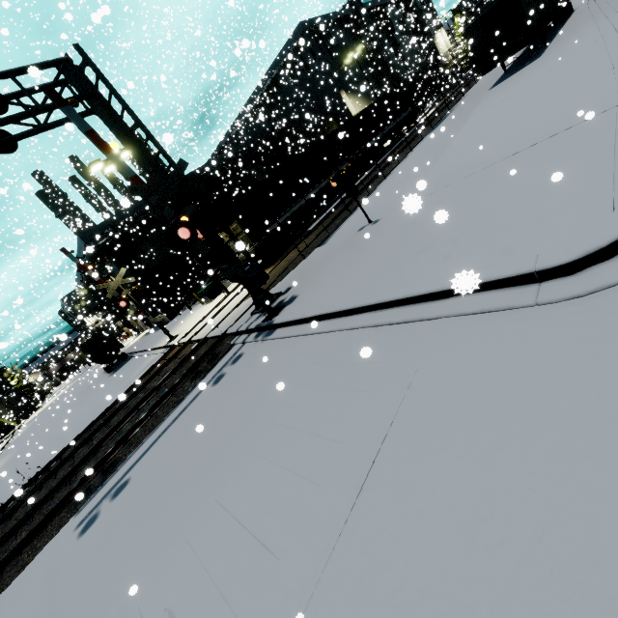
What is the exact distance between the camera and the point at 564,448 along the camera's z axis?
8.14 ft

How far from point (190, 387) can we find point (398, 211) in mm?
8846

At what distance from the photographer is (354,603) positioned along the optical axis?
255 cm

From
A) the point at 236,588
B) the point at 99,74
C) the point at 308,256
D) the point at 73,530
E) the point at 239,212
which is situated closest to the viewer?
the point at 236,588

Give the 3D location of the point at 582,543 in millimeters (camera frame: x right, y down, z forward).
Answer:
(1786, 1527, 2016)

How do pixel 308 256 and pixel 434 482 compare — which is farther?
pixel 308 256

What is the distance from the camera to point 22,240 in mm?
14586

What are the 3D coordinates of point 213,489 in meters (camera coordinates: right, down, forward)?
(-1.53, 2.90, 4.98)

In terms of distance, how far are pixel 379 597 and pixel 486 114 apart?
17288 mm

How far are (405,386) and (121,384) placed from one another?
2113 cm

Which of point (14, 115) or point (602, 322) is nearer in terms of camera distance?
point (602, 322)

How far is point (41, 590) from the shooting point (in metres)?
5.88

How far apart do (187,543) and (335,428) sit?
265cm

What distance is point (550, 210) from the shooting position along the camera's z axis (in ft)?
15.5

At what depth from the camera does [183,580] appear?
386cm

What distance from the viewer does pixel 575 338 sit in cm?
316

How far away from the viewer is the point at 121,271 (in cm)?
1800

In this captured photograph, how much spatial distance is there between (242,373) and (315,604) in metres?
5.82

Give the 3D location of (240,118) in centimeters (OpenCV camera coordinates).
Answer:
(-1017, -2849, 4616)

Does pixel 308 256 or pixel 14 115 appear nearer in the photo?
pixel 14 115

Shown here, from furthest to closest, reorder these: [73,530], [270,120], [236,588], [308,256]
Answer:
[270,120] > [308,256] > [73,530] > [236,588]

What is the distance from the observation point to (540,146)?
7.02 metres

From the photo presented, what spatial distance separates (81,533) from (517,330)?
364 inches
